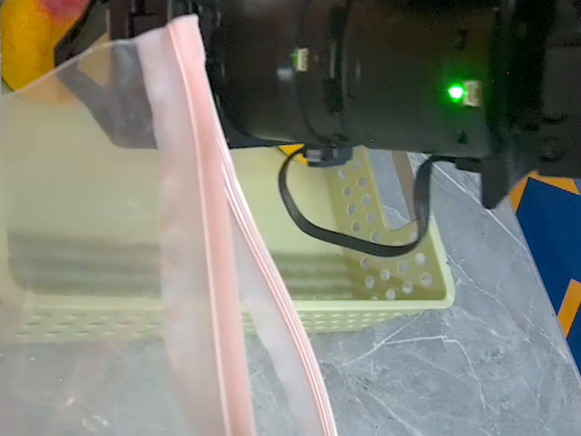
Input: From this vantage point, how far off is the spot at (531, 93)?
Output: roughly 0.162 m
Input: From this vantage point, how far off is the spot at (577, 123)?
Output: roughly 0.150 m
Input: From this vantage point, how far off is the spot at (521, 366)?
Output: roughly 0.554 m
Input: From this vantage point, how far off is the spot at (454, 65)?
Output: roughly 0.164 m
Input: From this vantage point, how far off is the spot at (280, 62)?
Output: roughly 0.197 m
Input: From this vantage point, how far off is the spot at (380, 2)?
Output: roughly 0.179 m
